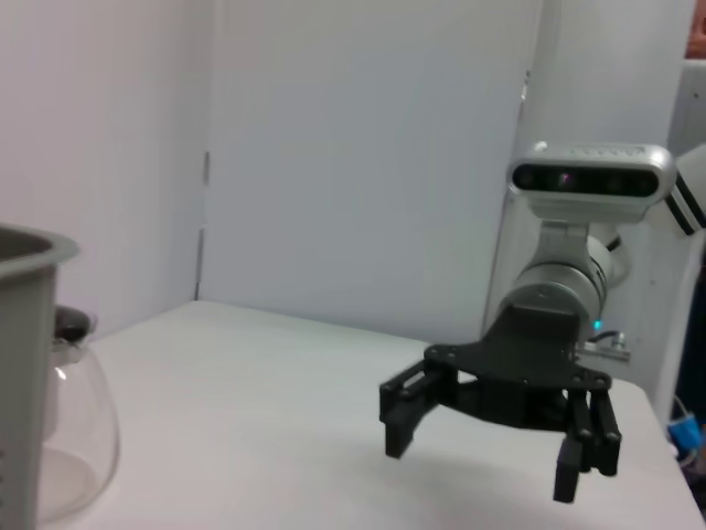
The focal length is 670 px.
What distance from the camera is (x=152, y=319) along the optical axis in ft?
2.74

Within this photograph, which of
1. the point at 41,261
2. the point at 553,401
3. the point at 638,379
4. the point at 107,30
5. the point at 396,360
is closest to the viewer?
the point at 41,261

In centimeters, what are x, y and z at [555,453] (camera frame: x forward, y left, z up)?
(59.1, -18.3, -16.0)

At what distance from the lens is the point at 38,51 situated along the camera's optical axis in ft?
1.93

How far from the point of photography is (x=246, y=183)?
908 millimetres

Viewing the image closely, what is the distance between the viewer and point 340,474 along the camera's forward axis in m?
0.51

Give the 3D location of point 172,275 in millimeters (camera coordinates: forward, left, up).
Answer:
(871, 224, -8)

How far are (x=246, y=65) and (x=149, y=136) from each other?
18.6 cm

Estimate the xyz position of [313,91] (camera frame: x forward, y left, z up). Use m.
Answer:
(0.872, 0.042, 0.231)

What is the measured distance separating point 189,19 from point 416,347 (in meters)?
0.49

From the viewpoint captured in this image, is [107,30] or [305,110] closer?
[107,30]

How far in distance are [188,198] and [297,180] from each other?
144 mm

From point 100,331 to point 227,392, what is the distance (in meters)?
0.19

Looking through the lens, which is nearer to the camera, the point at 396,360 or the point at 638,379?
the point at 396,360

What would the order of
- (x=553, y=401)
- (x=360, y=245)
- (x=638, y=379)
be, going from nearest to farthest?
(x=553, y=401), (x=360, y=245), (x=638, y=379)

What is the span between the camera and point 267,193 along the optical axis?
2.966ft

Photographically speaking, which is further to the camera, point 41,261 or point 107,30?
point 107,30

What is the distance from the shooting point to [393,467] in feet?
1.74

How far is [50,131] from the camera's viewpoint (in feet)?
2.02

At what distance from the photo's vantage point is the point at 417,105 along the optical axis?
2.787 feet

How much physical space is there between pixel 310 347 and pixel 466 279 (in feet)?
0.74

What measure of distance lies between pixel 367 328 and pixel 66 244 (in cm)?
65.3

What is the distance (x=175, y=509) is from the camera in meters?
0.44
